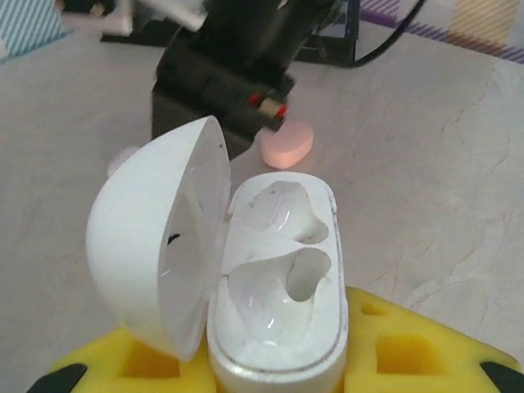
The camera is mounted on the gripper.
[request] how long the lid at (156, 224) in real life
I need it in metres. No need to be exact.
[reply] 0.03 metres or so.
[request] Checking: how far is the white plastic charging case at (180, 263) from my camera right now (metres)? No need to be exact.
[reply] 0.06 metres or so.
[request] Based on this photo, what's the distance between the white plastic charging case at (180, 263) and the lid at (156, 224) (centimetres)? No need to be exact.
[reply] Close to 1 centimetre.
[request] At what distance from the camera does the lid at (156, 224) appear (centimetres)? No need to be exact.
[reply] The lid at (156, 224) sits about 5 centimetres away.
